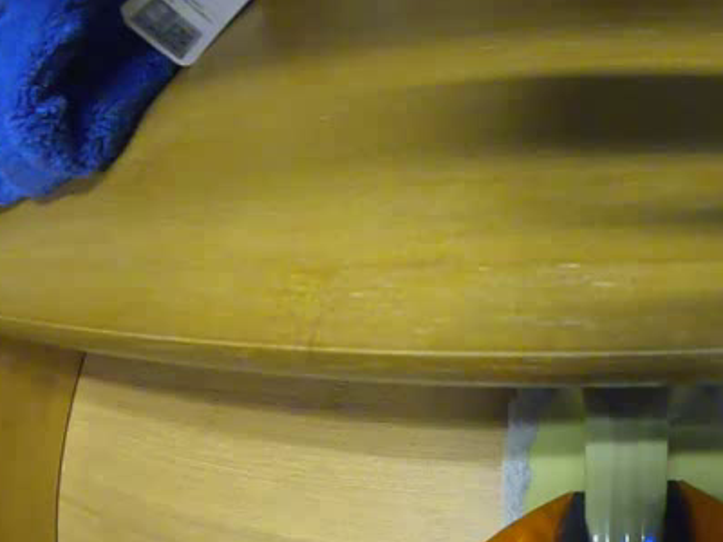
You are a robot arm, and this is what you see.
The distance from the camera to the tabletop at 611,280 is 3.3 in.
The distance from the camera to point 188,477 comes out to 8.9 in.
The estimated depth of point 315,226 from the camera is 4.6 in.
Taking depth into account, point 188,477 and point 230,382 are 2.0 in apart.
Relative to the camera, point 221,29 sits at a depth of 7.5 in.
The depth of point 230,382 minus the depth of point 324,6 comes out to 2.2 in.
